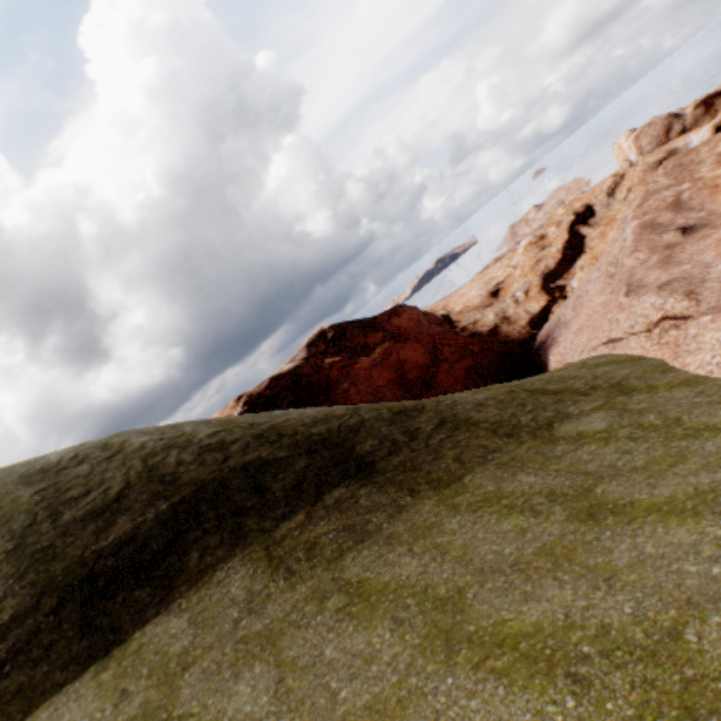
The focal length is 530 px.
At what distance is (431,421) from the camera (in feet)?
49.0

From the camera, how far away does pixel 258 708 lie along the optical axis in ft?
22.7

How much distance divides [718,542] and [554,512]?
2925mm

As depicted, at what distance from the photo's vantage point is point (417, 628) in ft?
23.3

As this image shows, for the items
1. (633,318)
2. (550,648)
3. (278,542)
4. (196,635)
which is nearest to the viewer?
(550,648)

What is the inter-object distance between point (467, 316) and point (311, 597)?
123 ft

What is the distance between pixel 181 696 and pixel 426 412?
969 cm

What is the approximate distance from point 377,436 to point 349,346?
1673cm

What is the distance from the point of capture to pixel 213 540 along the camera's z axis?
11480 millimetres

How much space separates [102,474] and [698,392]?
1502 centimetres

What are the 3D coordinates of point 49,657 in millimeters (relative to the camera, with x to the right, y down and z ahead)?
(-5624, 5340, 9787)

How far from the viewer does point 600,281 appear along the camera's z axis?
29665 mm

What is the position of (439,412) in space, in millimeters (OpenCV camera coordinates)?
(2283, 1503, 15511)

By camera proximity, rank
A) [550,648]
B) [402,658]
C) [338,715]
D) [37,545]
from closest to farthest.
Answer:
[550,648]
[338,715]
[402,658]
[37,545]

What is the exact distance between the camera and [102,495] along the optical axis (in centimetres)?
1343

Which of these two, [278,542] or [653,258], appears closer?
[278,542]

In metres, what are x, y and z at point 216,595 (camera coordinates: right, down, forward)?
(-2.65, 4.32, 9.98)

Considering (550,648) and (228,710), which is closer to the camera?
(550,648)

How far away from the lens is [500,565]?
781cm

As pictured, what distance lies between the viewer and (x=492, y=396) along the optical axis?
16243 mm

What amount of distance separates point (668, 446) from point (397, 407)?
7971mm

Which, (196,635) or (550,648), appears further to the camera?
(196,635)

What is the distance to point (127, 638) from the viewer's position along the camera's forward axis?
9.87 metres
